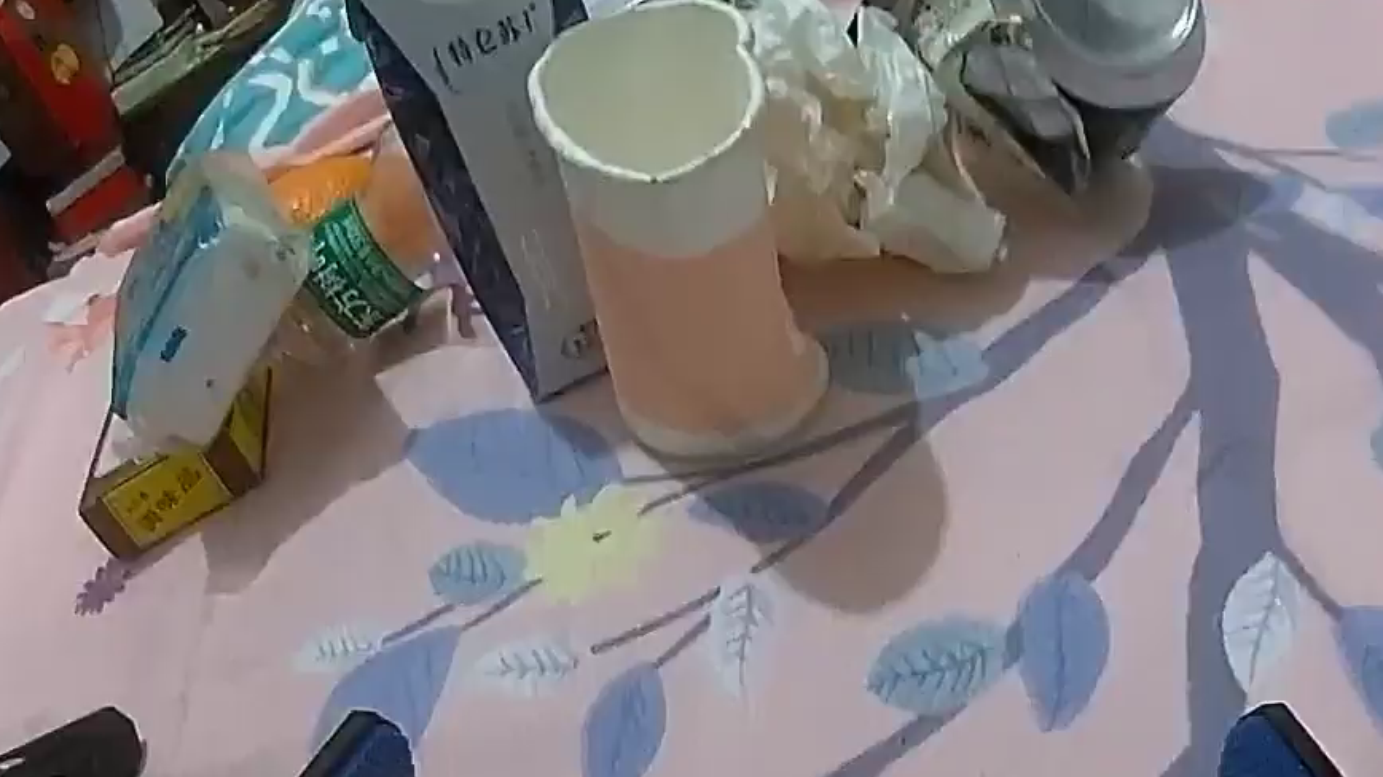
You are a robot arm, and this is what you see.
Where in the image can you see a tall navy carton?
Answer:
(483, 120)
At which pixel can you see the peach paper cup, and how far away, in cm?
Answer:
(698, 263), 17.9 cm
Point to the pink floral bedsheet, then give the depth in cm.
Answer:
(1136, 550), 17.3 cm
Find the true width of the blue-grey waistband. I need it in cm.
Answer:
This photo doesn't show any blue-grey waistband.
